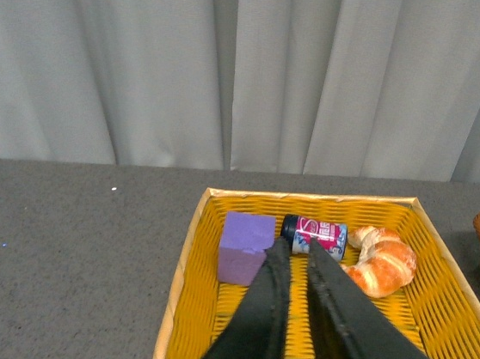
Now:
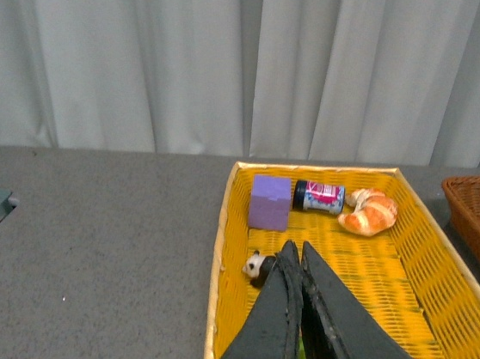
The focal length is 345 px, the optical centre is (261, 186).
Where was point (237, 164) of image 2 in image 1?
[209, 191]
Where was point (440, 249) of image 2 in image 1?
[479, 336]
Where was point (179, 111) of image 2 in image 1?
[141, 115]
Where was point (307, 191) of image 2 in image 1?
[298, 232]
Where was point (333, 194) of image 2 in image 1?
[331, 237]
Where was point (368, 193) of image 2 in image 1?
[378, 236]
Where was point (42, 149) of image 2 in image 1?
out of view
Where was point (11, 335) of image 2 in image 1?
out of view
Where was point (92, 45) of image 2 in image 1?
[19, 32]
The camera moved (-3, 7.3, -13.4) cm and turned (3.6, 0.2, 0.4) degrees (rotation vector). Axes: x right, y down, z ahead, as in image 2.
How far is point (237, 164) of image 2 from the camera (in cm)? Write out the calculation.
Same point in image 1: (209, 191)
Lens distortion: small
Without the rotation = (209, 191) rotated by (-3.6, -0.2, -0.4) degrees = (208, 213)
Shift in y = 213 - 164 = 49 px
Pixels from centre = 213 - 186 = 27 px
Depth = (focal length * move down - pixels from centre * move ahead) / shift = (345 * 7.3 - 27 * (-13.4)) / 49 = (2518.5 - (-361.8)) / 49 = 2880.3 / 49 = 58.8 cm
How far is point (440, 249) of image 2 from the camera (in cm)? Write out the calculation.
Same point in image 1: (479, 336)
Lens distortion: small
Without the rotation = (479, 336) rotated by (-3.6, -0.2, -0.4) degrees = (485, 361)
Shift in y = 361 - 249 = 112 px
Pixels from centre = 361 - 186 = 175 px
Depth = (focal length * move down - pixels from centre * move ahead) / shift = (345 * 7.3 - 175 * (-13.4)) / 112 = (2518.5 - (-2345)) / 112 = 4863.5 / 112 = 43.4 cm
